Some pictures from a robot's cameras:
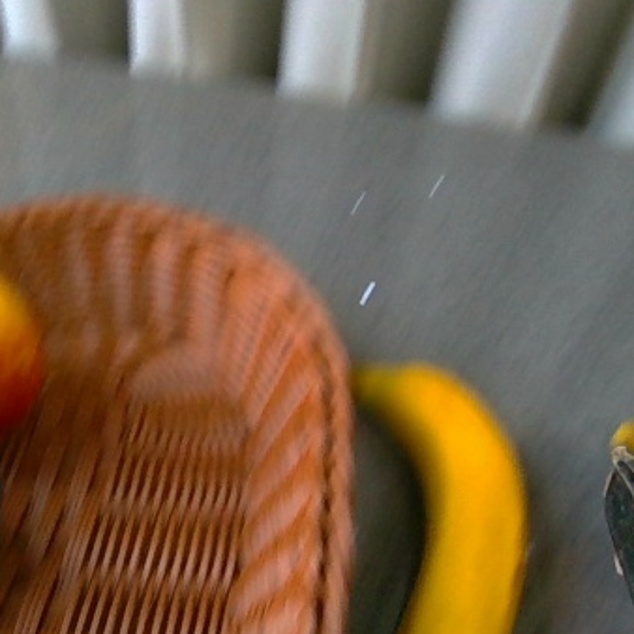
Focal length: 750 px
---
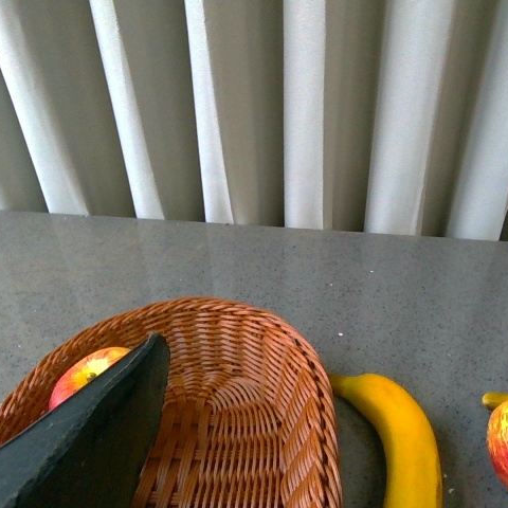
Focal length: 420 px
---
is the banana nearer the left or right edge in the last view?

Right

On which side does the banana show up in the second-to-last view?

Right

